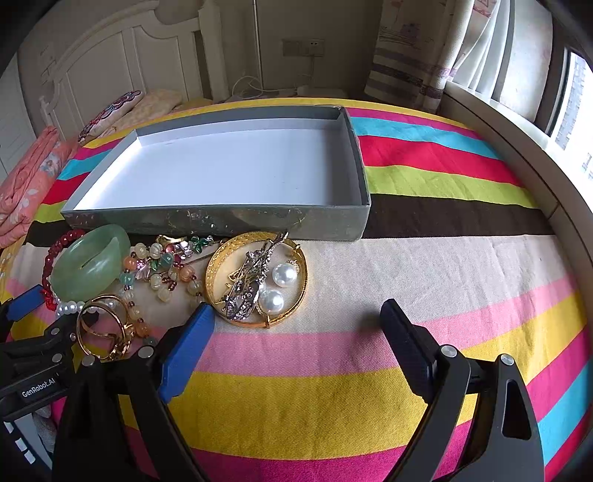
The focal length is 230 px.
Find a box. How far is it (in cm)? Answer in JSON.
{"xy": [274, 168], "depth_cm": 19.5}
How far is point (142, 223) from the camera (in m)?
0.141
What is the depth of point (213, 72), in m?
0.740
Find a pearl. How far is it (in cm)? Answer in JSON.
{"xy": [270, 300], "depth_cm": 11.2}
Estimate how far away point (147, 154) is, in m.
0.236
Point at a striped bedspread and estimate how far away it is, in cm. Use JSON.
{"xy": [311, 397], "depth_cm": 9.2}
